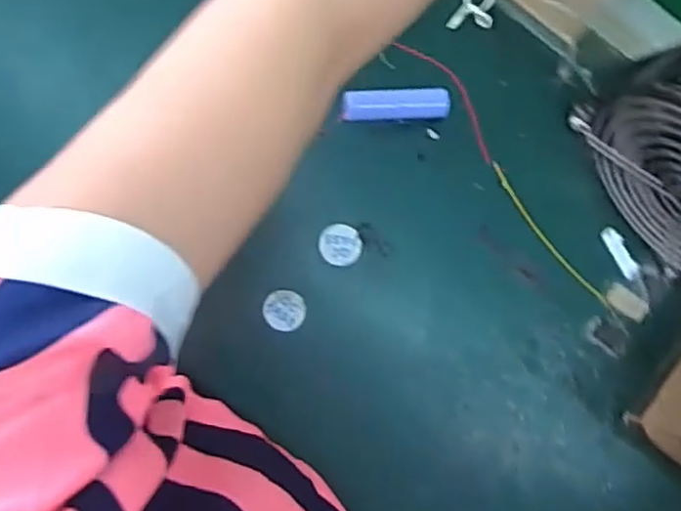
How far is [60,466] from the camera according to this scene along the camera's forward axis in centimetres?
17.1

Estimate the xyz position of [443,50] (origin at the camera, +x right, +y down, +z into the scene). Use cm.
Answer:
(6.8, -13.7, 46.1)

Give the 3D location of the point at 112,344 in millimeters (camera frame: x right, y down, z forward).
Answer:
(-65, 25, 190)

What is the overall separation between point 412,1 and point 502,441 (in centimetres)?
31.2

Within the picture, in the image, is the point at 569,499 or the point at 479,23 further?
the point at 569,499

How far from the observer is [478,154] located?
470mm

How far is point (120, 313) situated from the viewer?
0.192m

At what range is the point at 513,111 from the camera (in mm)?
472

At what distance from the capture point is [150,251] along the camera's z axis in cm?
21.0

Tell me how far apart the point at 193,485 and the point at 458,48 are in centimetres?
32.6

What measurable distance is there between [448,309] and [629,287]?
0.130 meters

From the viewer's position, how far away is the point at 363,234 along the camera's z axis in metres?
0.463

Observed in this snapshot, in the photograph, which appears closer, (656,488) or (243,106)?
(243,106)

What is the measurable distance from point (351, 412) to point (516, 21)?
28.8 cm

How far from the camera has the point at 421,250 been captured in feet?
1.563

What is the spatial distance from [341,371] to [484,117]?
7.86 inches

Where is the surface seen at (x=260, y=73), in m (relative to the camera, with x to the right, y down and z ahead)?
(-0.030, -0.068, 0.252)

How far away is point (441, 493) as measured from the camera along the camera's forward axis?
1.601 ft

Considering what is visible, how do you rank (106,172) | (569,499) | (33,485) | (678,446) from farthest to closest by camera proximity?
(569,499) > (678,446) > (106,172) > (33,485)

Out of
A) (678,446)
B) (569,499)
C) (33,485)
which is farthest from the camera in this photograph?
(569,499)

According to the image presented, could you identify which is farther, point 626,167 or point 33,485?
point 626,167

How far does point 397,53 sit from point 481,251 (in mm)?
146

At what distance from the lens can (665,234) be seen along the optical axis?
0.456 meters
